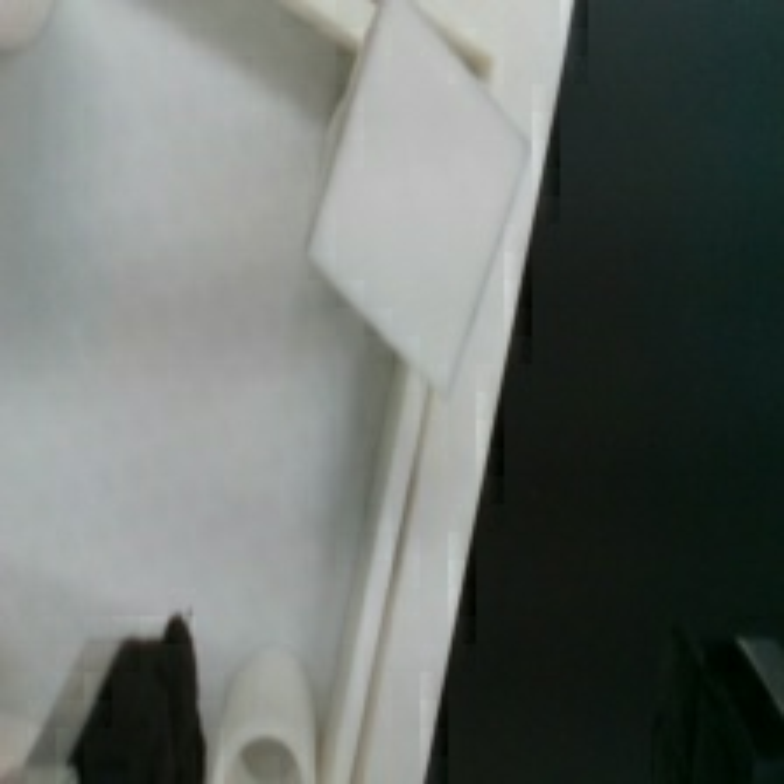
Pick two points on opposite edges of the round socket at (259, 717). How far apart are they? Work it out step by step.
Physical size ≈ 3.0 cm
Edges: (222, 717), (313, 717)
Apparent size = 313 - 222 = 91 px
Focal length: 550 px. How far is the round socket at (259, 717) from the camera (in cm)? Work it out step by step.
Depth = focal length * physical size / apparent size = 550 * 3.0 / 91 = 18.1 cm
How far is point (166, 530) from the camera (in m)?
0.189
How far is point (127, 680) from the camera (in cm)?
7.4
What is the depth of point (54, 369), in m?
0.178
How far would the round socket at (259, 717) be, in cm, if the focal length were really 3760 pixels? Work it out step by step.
Depth = focal length * physical size / apparent size = 3760 * 3.0 / 91 = 124.0 cm
